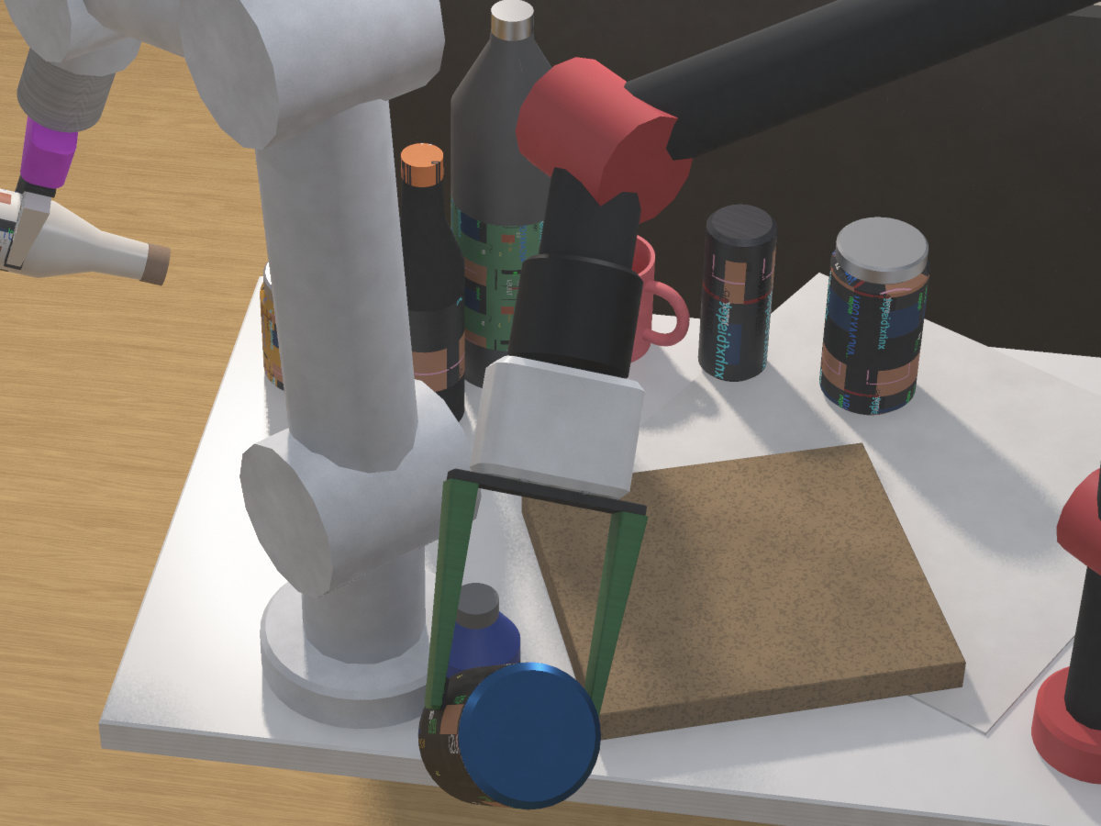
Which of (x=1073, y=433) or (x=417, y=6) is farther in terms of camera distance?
(x=1073, y=433)

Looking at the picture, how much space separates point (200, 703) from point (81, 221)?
443mm

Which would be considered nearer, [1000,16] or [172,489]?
[1000,16]

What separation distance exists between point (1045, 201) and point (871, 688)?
694 millimetres

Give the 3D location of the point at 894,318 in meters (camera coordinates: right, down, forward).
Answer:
(0.252, -0.070, 2.199)

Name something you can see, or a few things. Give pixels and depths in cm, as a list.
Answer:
- bottle (432, 277): 215.2 cm

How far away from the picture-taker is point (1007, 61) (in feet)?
8.160

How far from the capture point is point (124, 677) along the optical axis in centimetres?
203.4

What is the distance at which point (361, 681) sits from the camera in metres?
1.985

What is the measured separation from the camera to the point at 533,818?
2800 millimetres

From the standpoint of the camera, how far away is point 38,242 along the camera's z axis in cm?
224.6

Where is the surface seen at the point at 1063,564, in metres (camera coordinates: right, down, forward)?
(0.366, 0.108, 2.136)

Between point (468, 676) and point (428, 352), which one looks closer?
point (468, 676)

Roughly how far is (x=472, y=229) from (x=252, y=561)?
293 millimetres

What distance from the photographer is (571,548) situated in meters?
2.103

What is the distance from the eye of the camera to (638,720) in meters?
1.987

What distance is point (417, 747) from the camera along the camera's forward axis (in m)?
1.987

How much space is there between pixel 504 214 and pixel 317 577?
14.88 inches
